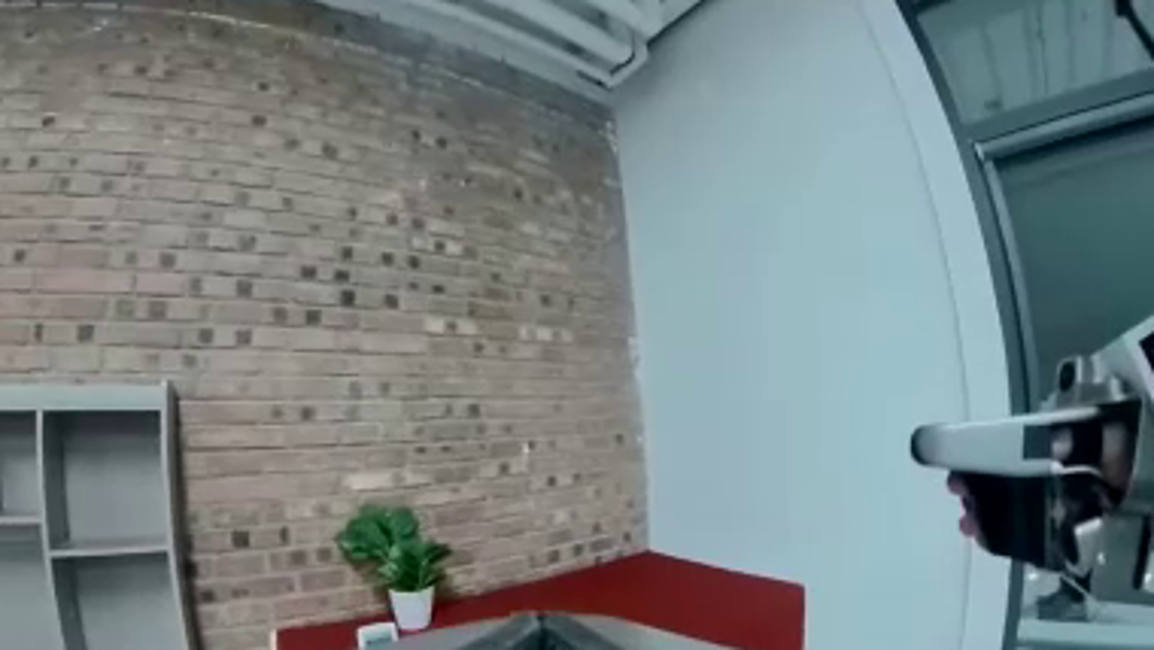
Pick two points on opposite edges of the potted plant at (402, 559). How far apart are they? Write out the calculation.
Actual span ≈ 27.0 cm
Edges: (363, 508), (433, 600)
Span in the image = √((433 − 363)² + (600 − 508)²) = 116 px
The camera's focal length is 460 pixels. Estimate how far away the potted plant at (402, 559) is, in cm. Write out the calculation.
Distance = focal length × actual span / span in the image = 460 × 27.0 / 116 = 107.1 cm
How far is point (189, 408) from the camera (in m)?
0.911
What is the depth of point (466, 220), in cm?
136.3
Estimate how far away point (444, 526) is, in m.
1.226
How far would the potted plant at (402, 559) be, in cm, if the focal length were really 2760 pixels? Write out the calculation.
Distance = focal length × actual span / span in the image = 2760 × 27.0 / 116 = 642.4 cm
